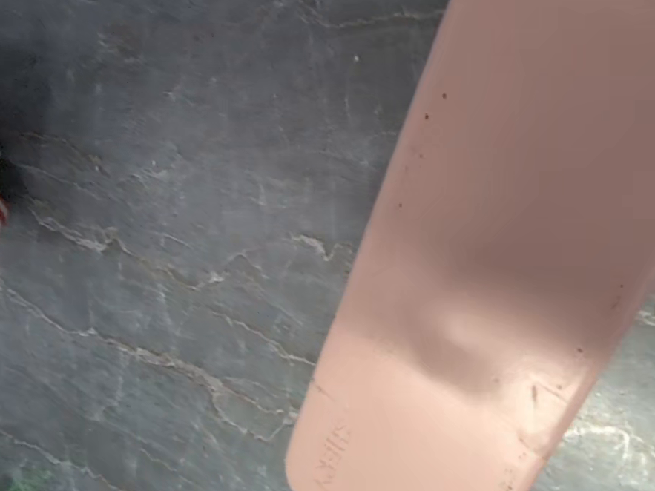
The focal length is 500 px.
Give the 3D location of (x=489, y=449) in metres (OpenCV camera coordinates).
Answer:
(0.040, 0.048, 0.117)

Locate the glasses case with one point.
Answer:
(525,255)

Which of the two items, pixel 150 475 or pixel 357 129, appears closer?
pixel 357 129

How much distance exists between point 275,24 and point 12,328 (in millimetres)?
173

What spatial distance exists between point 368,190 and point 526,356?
72mm

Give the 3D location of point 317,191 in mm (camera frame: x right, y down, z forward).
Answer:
(-1, -16, 167)

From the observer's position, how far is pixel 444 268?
0.112 metres

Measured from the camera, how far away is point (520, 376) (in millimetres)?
109

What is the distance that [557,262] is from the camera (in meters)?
0.099

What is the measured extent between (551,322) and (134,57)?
15.8 centimetres

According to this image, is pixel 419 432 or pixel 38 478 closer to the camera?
pixel 419 432

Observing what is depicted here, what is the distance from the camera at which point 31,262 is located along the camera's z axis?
0.238 meters

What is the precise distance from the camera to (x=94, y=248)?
220 mm

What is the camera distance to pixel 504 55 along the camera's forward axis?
3.79 inches

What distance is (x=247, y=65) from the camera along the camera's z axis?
0.560 feet

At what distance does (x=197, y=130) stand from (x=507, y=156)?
11.6cm

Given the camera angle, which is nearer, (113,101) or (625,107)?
(625,107)

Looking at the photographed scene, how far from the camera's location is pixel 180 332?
208 millimetres
